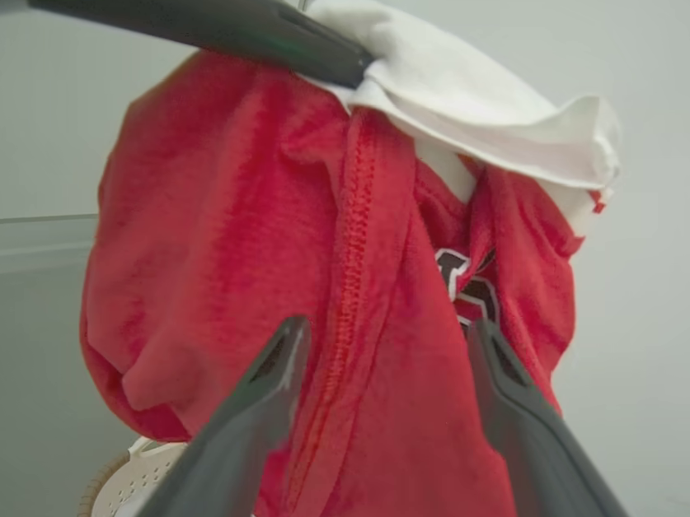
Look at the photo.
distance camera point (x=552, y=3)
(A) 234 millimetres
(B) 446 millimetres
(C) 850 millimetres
(B)
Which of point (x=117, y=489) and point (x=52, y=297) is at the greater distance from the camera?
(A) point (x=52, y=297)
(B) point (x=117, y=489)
(A)
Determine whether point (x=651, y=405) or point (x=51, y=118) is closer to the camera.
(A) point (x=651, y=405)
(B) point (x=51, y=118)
(A)
